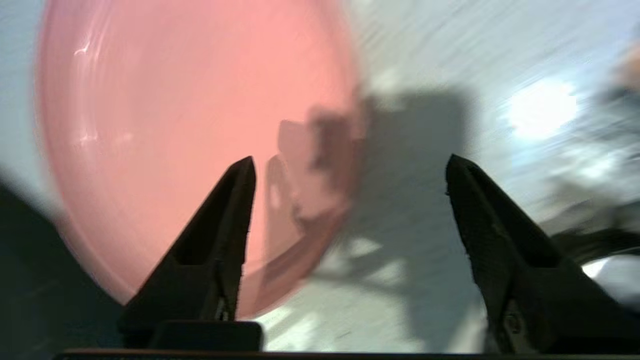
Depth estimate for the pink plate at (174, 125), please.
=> 19.3 cm.
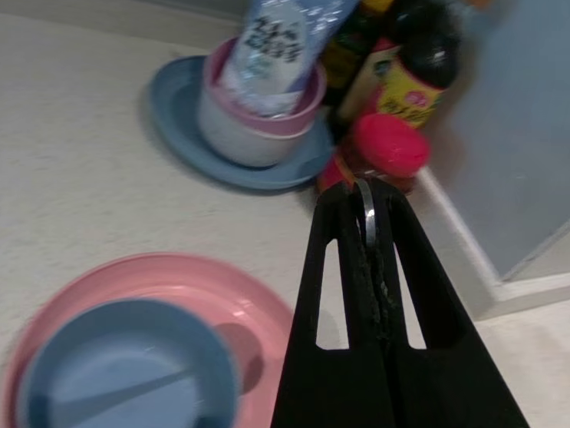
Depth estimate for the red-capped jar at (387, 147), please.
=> 45.0 cm.
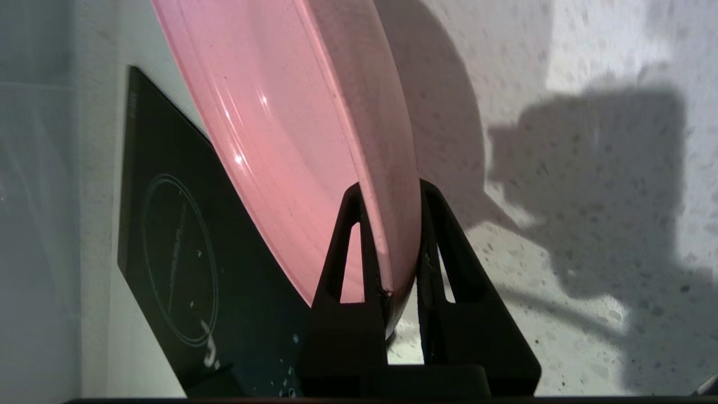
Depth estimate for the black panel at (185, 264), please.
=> 43.0 cm.
